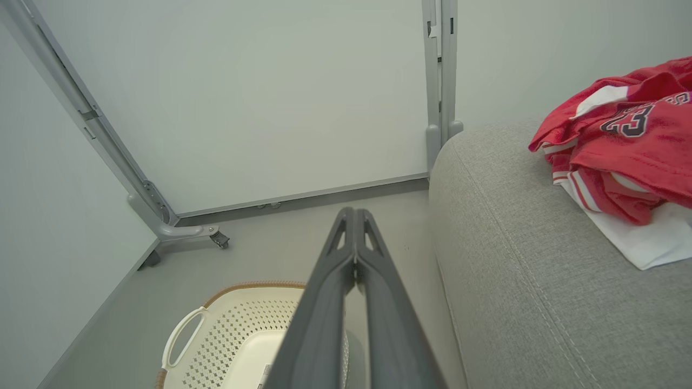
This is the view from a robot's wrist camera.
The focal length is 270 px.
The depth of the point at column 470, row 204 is thirty-five centimetres.
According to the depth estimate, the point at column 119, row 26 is sixty-four centimetres from the camera.
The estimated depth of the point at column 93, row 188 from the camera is sixty-eight centimetres.
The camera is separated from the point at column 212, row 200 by ninety-three centimetres.
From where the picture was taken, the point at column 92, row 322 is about sixty-three centimetres away.
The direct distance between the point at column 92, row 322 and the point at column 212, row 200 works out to forty-five centimetres.
